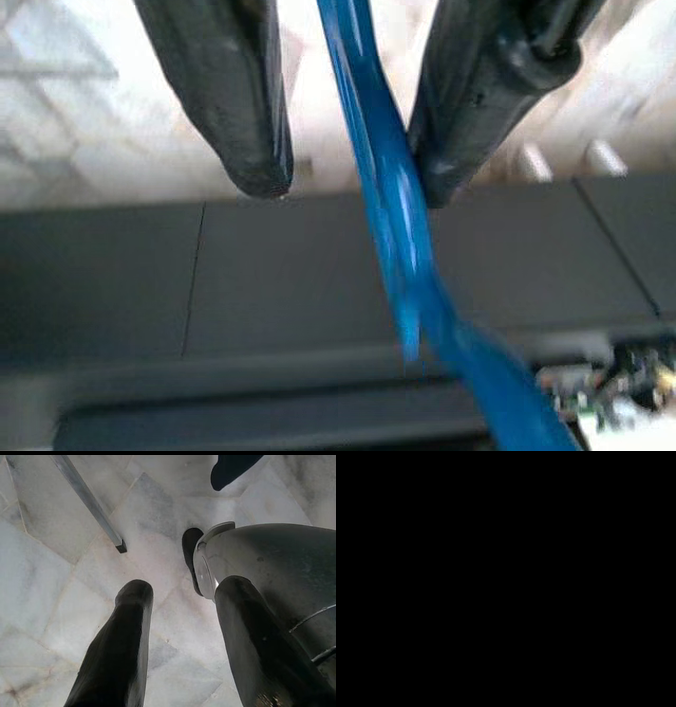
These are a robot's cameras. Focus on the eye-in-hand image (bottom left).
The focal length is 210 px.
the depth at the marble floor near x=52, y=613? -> 25.2 inches
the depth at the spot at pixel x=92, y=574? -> 24.0 inches
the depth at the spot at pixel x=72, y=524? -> 22.9 inches
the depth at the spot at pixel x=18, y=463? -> 21.8 inches
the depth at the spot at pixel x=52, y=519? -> 22.9 inches
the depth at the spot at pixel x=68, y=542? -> 23.4 inches
